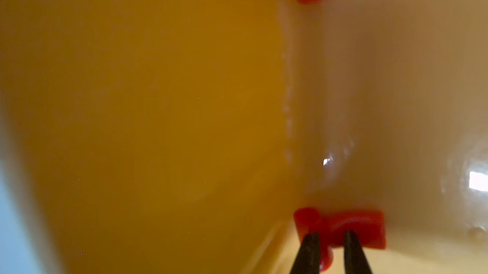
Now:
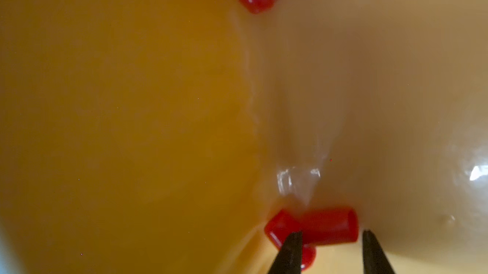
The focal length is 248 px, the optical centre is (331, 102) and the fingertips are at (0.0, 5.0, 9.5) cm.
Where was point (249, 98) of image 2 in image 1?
[287, 89]
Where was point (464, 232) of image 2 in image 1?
out of view
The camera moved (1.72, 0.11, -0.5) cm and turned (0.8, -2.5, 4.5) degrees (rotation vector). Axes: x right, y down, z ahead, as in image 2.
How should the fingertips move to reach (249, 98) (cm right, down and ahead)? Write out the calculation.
Match in image 1: (287, 89)
Lens distortion: small
Without the rotation = (287, 89) rotated by (-0.8, 2.5, -4.5) degrees = (297, 96)
Parallax in x = 297 − 249 = 48 px
Pixels from centre = 297 − 331 = -34 px
Depth = (focal length × move right − pixels from centre × move ahead) ÷ parallax = (248 × 1.72 − (-34) × (-0.5)) ÷ 48 = (426.56 − 17) ÷ 48 = 409.56 ÷ 48 = 8.5 cm
Right of the camera = (x − centre x) × depth ÷ focal length = (249 − 331) × 8.5 ÷ 248 = -2.8 cm
Down from the camera = (y − centre y) × depth ÷ focal length = (98 − 102) × 8.5 ÷ 248 = -0.1 cm
Offset = (right, down, depth) − fingertips = (-2.8, -0.1, 8.5) − (0.0, 5.0, 9.5) = (-2.8, -5.1, -1.0) cm
Between the fingers? no
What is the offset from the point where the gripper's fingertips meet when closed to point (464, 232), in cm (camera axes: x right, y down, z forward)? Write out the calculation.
Match in image 1: out of view, so can't triangulate
Estimated depth ≈ 8.7 cm
Right of the camera ≈ 4.7 cm
Down from the camera ≈ 4.3 cm
Offset = (right, down, depth) − fingertips = (4.7, 4.3, 8.7) − (0.0, 5.0, 9.5) = (4.7, -0.7, -0.8) cm
Between the fingers? maybe
